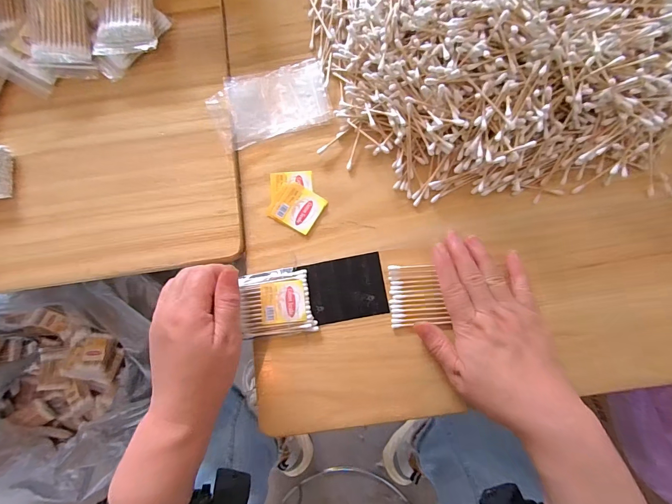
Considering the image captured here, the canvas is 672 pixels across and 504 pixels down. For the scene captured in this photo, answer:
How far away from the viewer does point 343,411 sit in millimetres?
316

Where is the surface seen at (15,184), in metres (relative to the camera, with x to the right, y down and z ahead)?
(-0.334, -0.070, 0.359)

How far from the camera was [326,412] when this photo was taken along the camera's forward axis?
317 millimetres

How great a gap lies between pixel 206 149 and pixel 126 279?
51.1 centimetres

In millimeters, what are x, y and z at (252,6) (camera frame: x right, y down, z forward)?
(-97, -285, 400)

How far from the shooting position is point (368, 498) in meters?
0.79

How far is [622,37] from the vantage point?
1.049ft

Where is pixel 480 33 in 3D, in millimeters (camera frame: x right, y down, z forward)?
(133, -201, 316)

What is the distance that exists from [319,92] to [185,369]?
0.963ft

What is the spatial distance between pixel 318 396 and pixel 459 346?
13.5 centimetres

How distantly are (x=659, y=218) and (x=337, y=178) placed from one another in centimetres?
32.2

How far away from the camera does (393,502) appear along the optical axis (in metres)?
0.79

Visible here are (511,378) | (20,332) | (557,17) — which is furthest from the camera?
(20,332)

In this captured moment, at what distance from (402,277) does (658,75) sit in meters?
0.30

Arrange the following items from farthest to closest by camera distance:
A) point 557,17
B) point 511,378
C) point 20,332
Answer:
point 20,332, point 557,17, point 511,378

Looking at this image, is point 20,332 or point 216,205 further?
point 20,332

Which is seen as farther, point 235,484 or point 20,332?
point 20,332

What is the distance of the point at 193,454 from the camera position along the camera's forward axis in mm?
255

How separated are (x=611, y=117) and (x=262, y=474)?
62.7 cm

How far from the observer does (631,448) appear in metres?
0.39

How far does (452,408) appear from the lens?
312 mm

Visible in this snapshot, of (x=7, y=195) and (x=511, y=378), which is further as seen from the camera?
(x=7, y=195)

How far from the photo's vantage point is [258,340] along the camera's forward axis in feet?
1.07
